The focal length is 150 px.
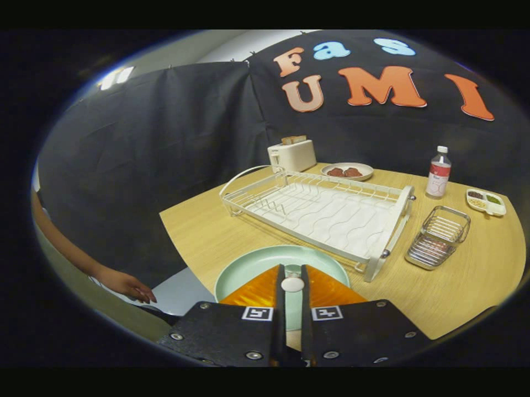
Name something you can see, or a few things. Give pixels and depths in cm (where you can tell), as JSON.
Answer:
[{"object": "wooden desk", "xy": [470, 276]}, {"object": "small wire basket", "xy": [438, 237]}, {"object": "white cap", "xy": [443, 149]}, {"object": "mint-green plate", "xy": [244, 270], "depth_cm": 26.0}, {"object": "dish rack", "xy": [321, 212], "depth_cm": 39.1}, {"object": "spoon", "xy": [293, 284], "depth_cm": 9.7}]

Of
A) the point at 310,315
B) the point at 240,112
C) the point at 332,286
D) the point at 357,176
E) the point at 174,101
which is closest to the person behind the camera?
the point at 310,315

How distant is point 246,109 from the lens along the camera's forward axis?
0.966 metres

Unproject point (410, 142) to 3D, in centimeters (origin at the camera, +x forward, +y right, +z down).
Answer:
(38.9, 59.3, -23.2)

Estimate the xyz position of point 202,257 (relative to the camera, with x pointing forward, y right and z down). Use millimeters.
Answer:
(363, -170, 155)

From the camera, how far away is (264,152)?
105.7cm

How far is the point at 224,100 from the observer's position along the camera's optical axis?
0.905 metres

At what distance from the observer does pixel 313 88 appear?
0.619 metres

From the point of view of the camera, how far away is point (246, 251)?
0.348 m

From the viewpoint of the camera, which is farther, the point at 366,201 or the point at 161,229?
the point at 161,229

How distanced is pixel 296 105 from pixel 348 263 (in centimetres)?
84.8

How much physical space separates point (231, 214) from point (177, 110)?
31.15 inches

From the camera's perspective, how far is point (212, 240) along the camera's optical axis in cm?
41.4

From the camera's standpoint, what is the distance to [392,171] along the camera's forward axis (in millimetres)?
480

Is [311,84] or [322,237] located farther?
[311,84]

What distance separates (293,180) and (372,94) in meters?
0.537

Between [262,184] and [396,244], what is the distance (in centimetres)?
49.1

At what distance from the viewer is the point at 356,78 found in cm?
44.0
